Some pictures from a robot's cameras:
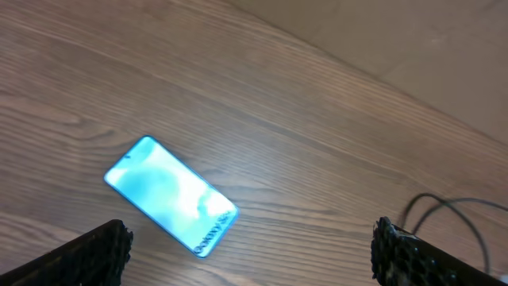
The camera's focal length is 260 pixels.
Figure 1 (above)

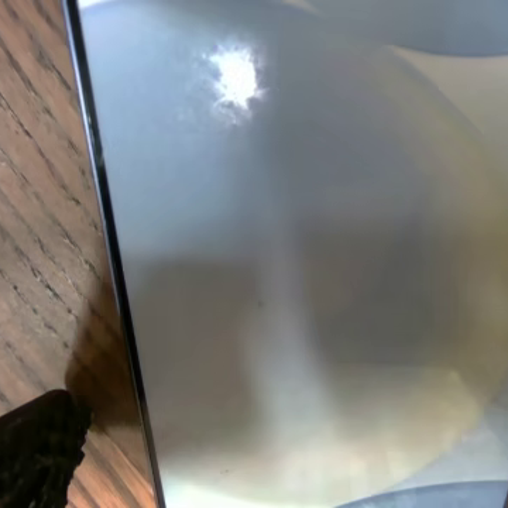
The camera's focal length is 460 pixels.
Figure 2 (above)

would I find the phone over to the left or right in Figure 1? left
